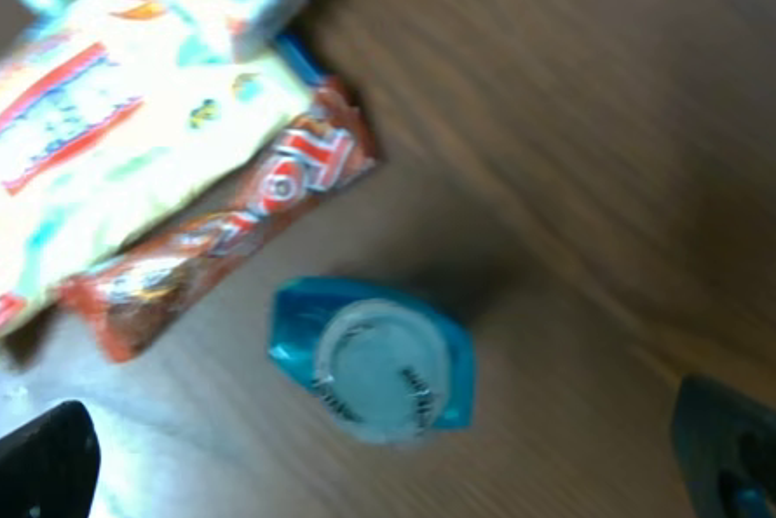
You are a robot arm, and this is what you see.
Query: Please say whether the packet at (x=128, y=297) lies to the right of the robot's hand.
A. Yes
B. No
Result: B
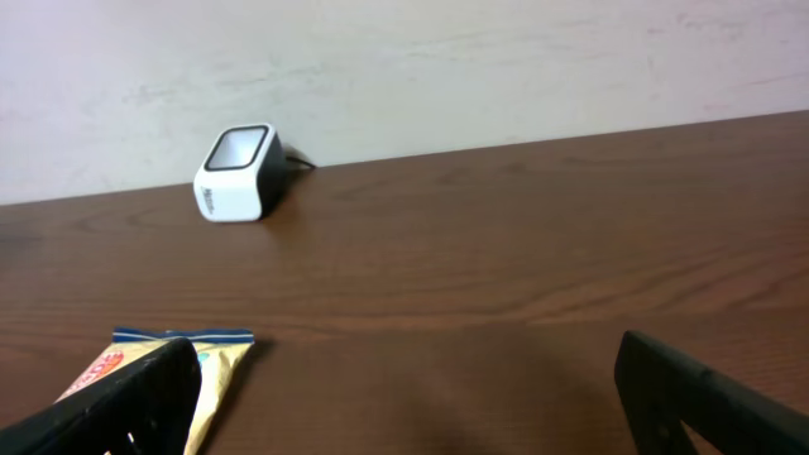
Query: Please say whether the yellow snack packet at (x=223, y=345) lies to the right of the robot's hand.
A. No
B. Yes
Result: A
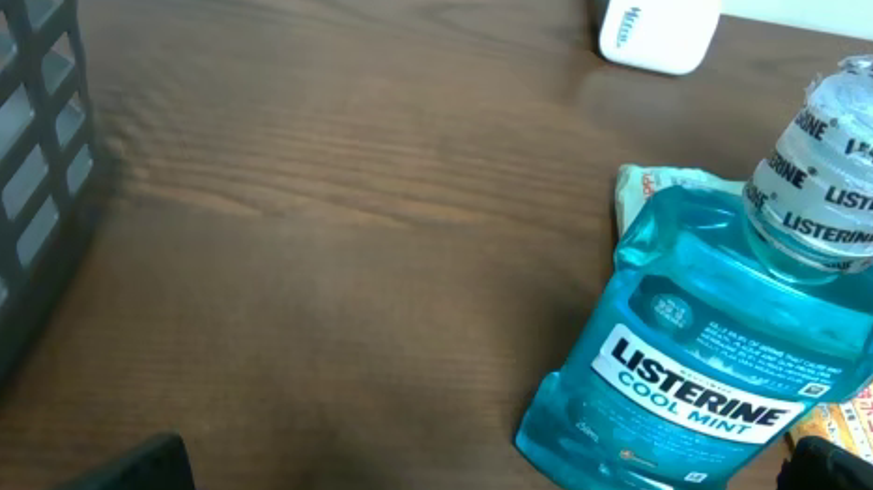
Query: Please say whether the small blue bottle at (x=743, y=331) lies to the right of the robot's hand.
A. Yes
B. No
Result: A
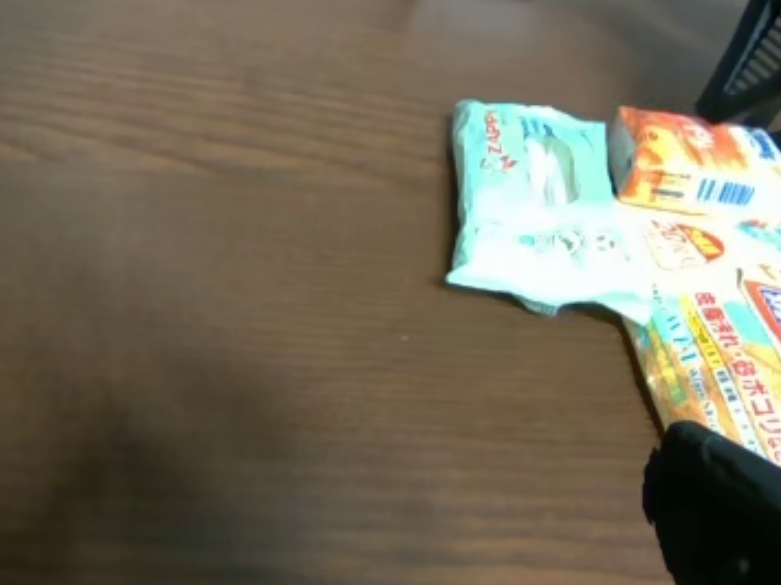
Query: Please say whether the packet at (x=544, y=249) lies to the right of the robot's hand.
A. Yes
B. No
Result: A
